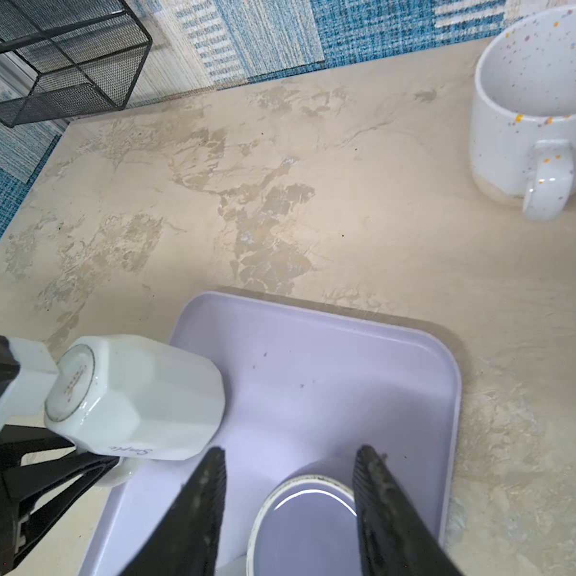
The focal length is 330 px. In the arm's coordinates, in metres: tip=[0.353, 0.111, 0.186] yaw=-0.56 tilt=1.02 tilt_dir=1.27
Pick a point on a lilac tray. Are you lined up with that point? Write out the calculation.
Lilac tray: pixel (335, 382)
Going straight down, the gripper lands at: (378, 470)
Error right in the picture ~ -0.027 m
Error up in the picture ~ 0.060 m
Picture right, in the arm's axes = (cos(yaw), sin(yaw)) = (cos(-0.56), sin(-0.56)) = (0.847, -0.531)
Picture up, in the arm's axes = (-sin(yaw), cos(yaw)) = (0.531, 0.847)
Move = error right * picture right + error up * picture up = -0.027 * (0.847, -0.531) + 0.060 * (0.531, 0.847) = (0.009, 0.065) m
New position = tip + move = (0.353, 0.111) + (0.009, 0.065) = (0.362, 0.176) m
Distance to move = sqrt(0.009**2 + 0.065**2) = 0.066 m
Lined up (within 0.02 m)? 0.066 >= 0.02, so no
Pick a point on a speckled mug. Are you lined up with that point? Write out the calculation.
Speckled mug: pixel (565, 73)
Going straight down, the gripper lands at: (378, 470)
Error right in the picture ~ 0.175 m
Error up in the picture ~ 0.235 m
Picture right, in the arm's axes = (cos(yaw), sin(yaw)) = (cos(-0.56), sin(-0.56)) = (0.847, -0.531)
Picture up, in the arm's axes = (-sin(yaw), cos(yaw)) = (0.531, 0.847)
Move = error right * picture right + error up * picture up = 0.175 * (0.847, -0.531) + 0.235 * (0.531, 0.847) = (0.273, 0.106) m
New position = tip + move = (0.353, 0.111) + (0.273, 0.106) = (0.626, 0.217) m
Distance to move = sqrt(0.273**2 + 0.106**2) = 0.293 m
Lined up (within 0.02 m)? 0.293 >= 0.02, so no
